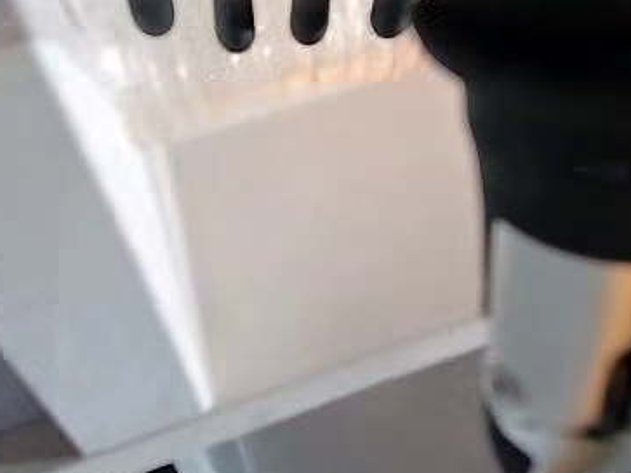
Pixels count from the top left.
If I'm looking through this camera, how far away is the spot at <581, 386>? -> In camera coordinates, the spot at <581, 386> has a depth of 0.068 meters.
What's the difference between how far the spot at <110, 171> is and how far the spot at <600, 106> is from the camera? -> In this image, the spot at <110, 171> is behind the spot at <600, 106> by roughly 0.086 meters.
Which is farther away in this picture, the spot at <604, 449> or the spot at <61, 190>? -> Comparing how far the spot at <604, 449> and the spot at <61, 190> are from the camera, the farther is the spot at <61, 190>.
How far is the spot at <510, 334> from where the picture was taken? -> The spot at <510, 334> appears at a camera distance of 0.073 meters.
Tell me the distance between the spot at <110, 171> and the spot at <70, 218>. -> The segment joining the spot at <110, 171> and the spot at <70, 218> has a length of 0.015 meters.
